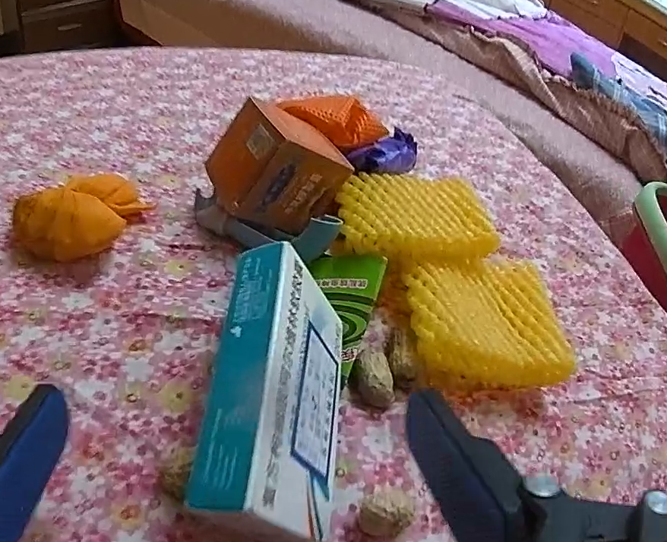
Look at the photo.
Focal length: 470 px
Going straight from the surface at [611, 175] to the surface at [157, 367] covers 78.5 cm.
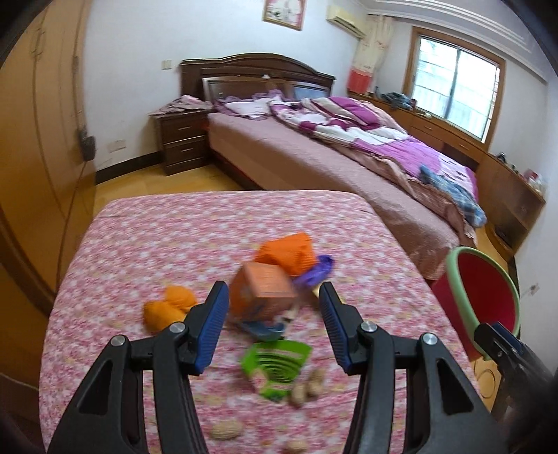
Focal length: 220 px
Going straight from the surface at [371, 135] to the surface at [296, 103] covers 87.4 cm.
